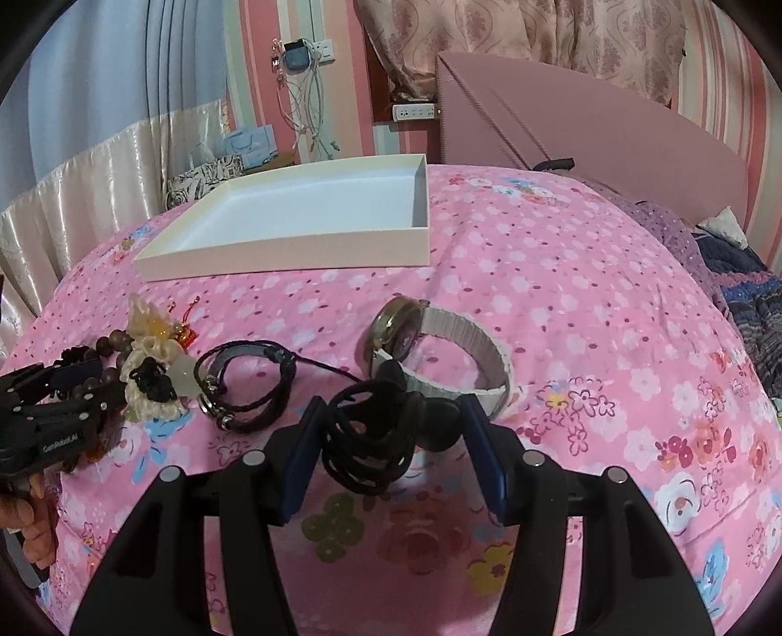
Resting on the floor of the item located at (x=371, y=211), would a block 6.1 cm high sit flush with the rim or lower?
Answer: no
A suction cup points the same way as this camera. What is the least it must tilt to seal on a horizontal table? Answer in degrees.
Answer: roughly 47°
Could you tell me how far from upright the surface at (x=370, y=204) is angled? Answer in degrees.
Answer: roughly 88°
